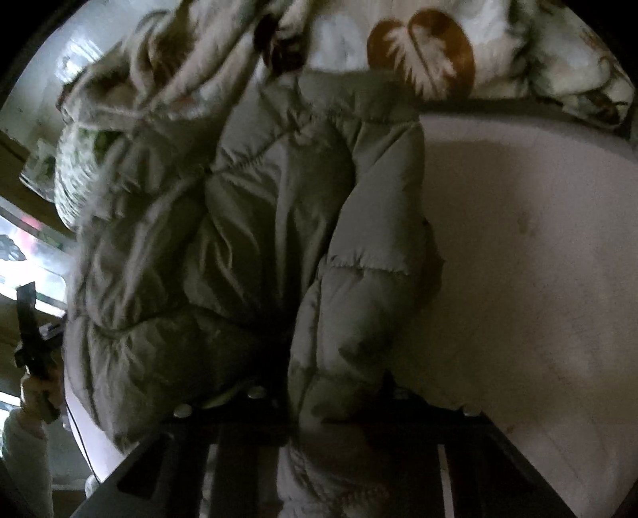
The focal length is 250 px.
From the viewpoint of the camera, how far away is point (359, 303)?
8.3cm

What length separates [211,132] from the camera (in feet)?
0.447

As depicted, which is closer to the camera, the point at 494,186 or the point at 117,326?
the point at 117,326

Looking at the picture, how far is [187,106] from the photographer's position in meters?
0.204

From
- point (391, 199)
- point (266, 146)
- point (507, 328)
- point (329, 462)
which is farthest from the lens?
point (507, 328)

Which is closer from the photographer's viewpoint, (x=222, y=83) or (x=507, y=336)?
(x=507, y=336)

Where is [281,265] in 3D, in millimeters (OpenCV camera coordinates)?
(-18, -6, 103)

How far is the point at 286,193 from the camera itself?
0.101 meters

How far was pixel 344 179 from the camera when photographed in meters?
0.102

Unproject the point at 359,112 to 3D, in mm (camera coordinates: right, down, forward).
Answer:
(18, -83, 100)

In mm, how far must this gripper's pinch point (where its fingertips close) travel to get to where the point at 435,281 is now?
93

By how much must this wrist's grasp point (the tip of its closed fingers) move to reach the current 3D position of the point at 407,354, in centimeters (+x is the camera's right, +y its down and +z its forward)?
(5.8, 1.6, 3.2)

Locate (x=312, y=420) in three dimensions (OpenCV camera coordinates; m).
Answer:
(-0.004, 0.047, 0.072)

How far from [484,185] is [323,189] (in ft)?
0.523

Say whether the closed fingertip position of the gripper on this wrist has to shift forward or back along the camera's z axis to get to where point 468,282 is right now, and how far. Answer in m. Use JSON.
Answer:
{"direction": "forward", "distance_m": 0.024}

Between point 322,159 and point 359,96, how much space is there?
0.042 metres

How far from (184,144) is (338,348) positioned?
0.159 m

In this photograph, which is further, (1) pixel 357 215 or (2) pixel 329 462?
(1) pixel 357 215

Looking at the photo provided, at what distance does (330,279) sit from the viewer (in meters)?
0.090

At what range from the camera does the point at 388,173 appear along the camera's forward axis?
0.096 m

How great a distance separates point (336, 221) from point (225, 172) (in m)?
0.072

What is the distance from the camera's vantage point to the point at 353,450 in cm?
6.6

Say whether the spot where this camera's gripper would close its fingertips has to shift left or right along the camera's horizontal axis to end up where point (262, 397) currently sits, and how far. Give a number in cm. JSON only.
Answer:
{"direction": "left", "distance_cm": 2.3}

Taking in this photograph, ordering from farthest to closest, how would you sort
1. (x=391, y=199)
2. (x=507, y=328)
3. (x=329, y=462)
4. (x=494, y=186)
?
(x=494, y=186)
(x=507, y=328)
(x=391, y=199)
(x=329, y=462)

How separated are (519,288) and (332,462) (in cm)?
16.4

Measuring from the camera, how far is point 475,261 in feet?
0.508

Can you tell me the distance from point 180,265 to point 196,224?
2.3 centimetres
